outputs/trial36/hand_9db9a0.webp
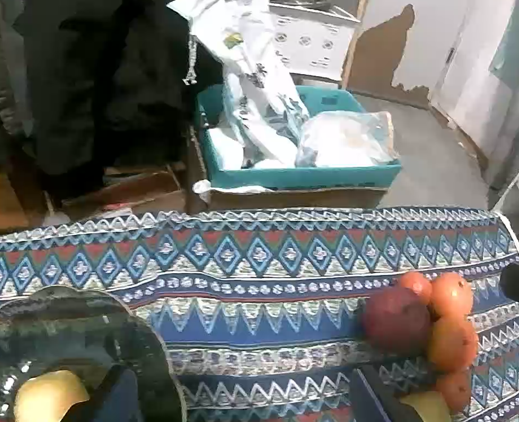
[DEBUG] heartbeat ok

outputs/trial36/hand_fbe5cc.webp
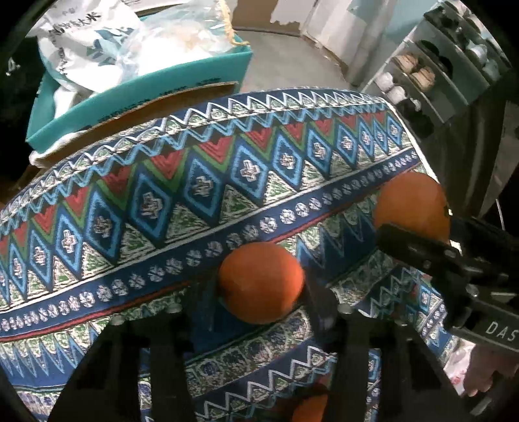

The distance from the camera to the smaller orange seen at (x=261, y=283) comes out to 91 millimetres.
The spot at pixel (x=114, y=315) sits 94 millimetres from the camera.
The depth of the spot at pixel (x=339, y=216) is 161 millimetres.
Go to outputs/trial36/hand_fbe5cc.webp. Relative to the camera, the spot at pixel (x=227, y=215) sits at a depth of 132 millimetres.
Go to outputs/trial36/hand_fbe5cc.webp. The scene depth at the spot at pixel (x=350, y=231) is 160 millimetres.
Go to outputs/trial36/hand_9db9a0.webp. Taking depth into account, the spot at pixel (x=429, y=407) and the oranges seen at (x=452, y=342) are 84 millimetres apart.
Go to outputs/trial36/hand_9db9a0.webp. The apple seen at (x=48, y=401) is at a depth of 184 millimetres.
